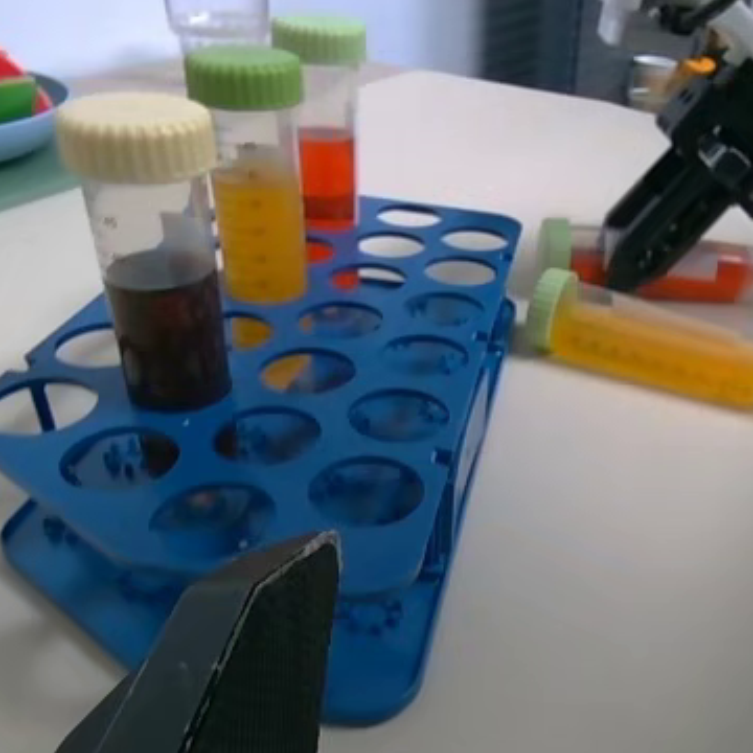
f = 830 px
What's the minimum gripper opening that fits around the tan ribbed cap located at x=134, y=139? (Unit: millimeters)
Just about 35 mm.
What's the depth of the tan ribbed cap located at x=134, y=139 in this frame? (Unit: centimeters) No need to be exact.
The camera is 18 cm from the tan ribbed cap located at x=134, y=139.
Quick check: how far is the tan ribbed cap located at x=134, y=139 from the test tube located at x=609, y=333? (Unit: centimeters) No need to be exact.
~20 cm
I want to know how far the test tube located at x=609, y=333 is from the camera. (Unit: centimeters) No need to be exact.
About 34 cm.
